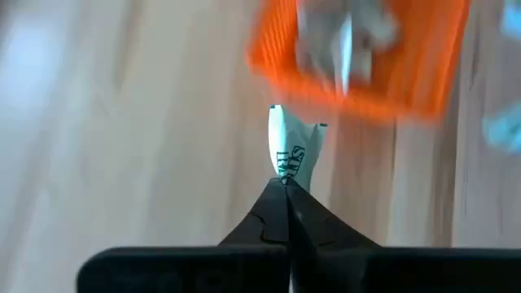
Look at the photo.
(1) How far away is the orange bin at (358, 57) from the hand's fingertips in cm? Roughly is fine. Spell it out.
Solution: fourteen centimetres
